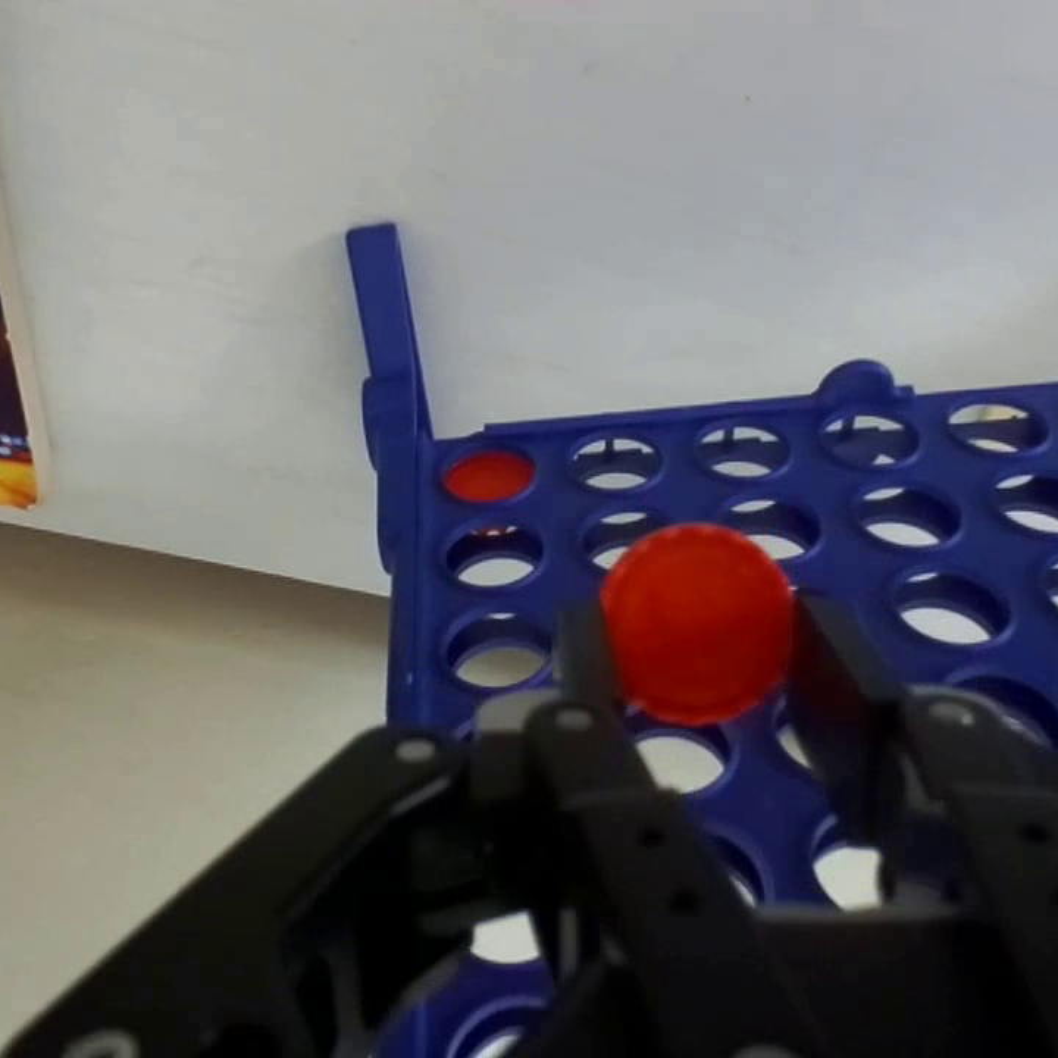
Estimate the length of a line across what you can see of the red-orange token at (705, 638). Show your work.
Real size ~ 3.1 cm
Opposite edges: (679, 525), (724, 721)
Size in pixels = sqrt((724 - 679)**2 + (721 - 525)**2) = 201 px
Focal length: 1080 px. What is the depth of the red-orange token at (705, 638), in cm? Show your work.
Depth = focal length * real size / size in pixels = 1080 * 3.1 / 201 = 16.7 cm
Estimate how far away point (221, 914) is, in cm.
9.3
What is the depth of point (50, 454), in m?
0.354
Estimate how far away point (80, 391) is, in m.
0.341
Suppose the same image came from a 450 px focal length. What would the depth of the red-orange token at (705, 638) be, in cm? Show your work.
Depth = focal length * real size / size in pixels = 450 * 3.1 / 201 = 6.9 cm
